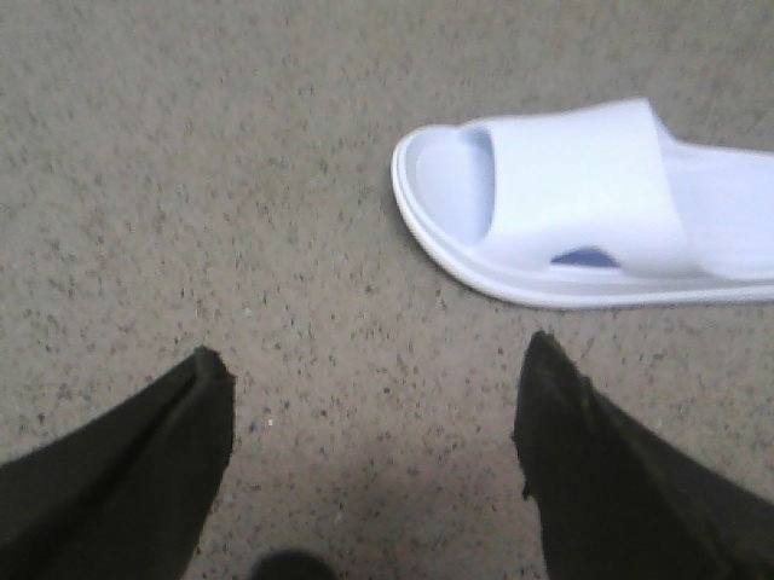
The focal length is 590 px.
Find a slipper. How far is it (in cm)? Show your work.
Location: (584, 208)
Opposite edges: (580, 110), (588, 307)
Size in pixels = √((588 - 580)² + (307 - 110)²) = 197 px
True size ≈ 9.4 cm
Depth = focal length × true size / size in pixels = 590 × 9.4 / 197 = 28.2 cm
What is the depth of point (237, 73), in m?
0.355
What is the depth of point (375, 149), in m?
0.331
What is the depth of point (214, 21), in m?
0.380
